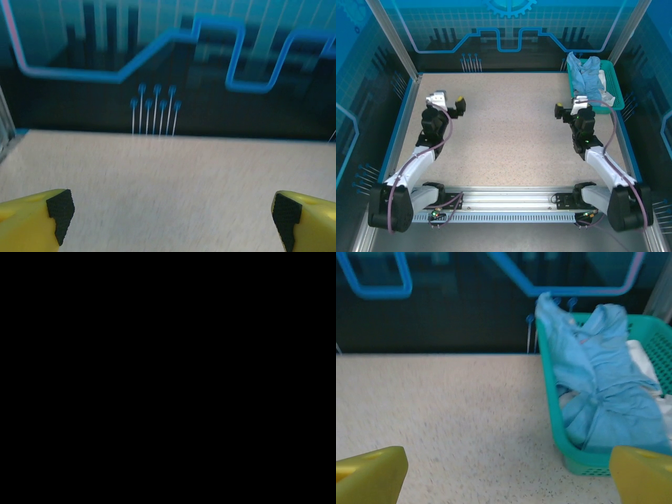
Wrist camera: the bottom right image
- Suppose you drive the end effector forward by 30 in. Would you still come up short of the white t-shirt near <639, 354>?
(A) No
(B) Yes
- A
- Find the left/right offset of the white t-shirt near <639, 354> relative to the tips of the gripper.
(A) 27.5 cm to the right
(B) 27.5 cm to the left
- A
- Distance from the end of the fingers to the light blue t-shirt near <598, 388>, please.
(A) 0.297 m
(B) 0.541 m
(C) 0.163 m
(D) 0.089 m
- A
